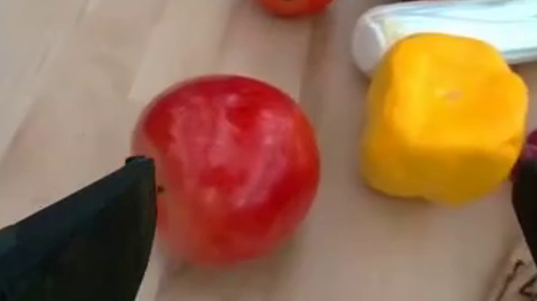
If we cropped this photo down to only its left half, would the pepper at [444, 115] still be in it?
No

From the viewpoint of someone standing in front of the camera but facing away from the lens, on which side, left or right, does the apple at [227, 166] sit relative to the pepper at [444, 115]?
Left

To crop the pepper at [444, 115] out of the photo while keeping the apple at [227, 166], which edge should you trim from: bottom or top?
Top

